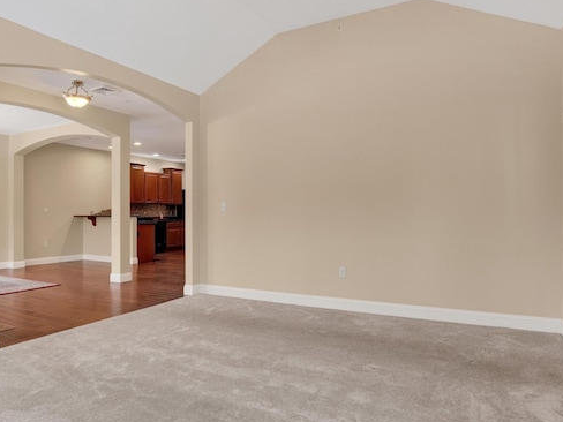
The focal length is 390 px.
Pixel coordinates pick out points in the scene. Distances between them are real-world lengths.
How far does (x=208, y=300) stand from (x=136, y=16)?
10.9 ft

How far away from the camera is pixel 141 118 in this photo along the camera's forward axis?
6.66 meters

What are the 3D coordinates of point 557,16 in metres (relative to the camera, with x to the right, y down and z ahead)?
(2.41, -1.71, 3.62)

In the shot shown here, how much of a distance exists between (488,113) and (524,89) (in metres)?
0.35

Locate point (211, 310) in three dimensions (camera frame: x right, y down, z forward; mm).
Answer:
(-815, 1157, 4480)

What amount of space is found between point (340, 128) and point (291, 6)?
57.6 inches

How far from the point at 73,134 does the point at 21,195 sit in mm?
2117

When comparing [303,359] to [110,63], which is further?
[110,63]

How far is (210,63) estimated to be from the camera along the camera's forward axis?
16.3ft

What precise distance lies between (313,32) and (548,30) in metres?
2.37

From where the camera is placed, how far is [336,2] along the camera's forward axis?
4.31 m

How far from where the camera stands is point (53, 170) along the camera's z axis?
8.66 metres

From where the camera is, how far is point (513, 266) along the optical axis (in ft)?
12.9

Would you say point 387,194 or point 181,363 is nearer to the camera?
point 181,363

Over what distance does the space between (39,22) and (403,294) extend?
4381 millimetres

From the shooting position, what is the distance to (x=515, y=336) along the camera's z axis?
12.1ft

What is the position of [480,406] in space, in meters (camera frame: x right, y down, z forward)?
(1.15, 1.13, 2.34)

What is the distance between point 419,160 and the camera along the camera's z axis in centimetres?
425

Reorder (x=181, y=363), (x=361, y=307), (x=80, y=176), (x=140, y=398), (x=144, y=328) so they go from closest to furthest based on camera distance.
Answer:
1. (x=140, y=398)
2. (x=181, y=363)
3. (x=144, y=328)
4. (x=361, y=307)
5. (x=80, y=176)

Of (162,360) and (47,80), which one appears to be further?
(47,80)

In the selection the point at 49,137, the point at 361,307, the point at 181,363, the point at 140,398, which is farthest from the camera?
the point at 49,137

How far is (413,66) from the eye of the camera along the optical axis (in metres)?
4.29

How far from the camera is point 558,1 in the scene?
11.2 ft
